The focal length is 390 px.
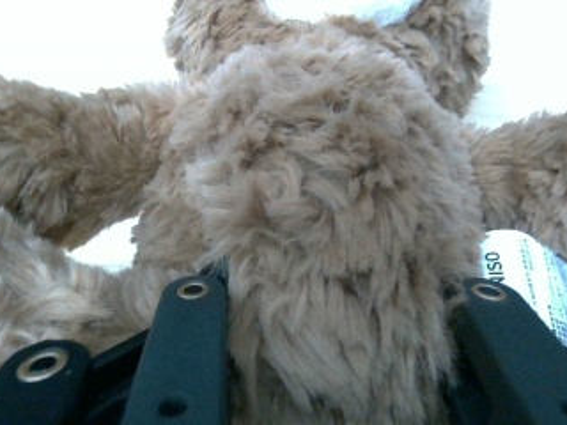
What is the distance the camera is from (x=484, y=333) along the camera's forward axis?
64 millimetres

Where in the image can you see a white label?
(528,275)

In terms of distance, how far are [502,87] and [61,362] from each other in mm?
266

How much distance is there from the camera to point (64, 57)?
12.21 inches

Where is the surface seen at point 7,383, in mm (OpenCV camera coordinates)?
(-40, 25, 55)

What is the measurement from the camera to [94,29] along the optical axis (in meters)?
0.324

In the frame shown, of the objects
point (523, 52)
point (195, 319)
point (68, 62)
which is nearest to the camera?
point (195, 319)

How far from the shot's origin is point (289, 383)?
0.068 meters

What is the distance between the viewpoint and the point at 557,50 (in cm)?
24.6

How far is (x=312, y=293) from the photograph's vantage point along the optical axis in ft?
0.234

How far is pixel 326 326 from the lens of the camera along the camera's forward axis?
0.069 m

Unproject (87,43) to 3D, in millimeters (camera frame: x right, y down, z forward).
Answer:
(-162, -140, 315)

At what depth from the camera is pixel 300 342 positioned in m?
0.069

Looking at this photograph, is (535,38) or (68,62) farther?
(68,62)

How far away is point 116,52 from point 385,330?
0.318m

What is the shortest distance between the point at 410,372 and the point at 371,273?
0.061ft

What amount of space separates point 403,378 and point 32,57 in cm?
37.4

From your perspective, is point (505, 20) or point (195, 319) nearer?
point (195, 319)
